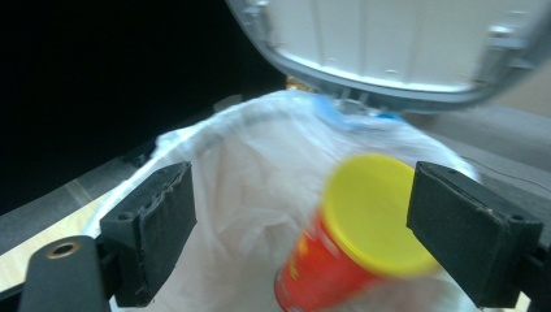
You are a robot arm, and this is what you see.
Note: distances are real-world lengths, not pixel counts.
| dist pixel column 430, row 134 to pixel column 27, row 141 | 193 cm |
| farthest of pixel column 530, row 150 and pixel column 215, row 31 | Pixel column 530, row 150 |
| depth reading for pixel column 389, row 121 | 23 cm |
| pixel column 430, row 134 distance to camera | 168 cm |
| pixel column 185, row 27 observed depth | 112 cm |
| distance between pixel column 185, row 27 and pixel column 530, row 150 | 187 cm |
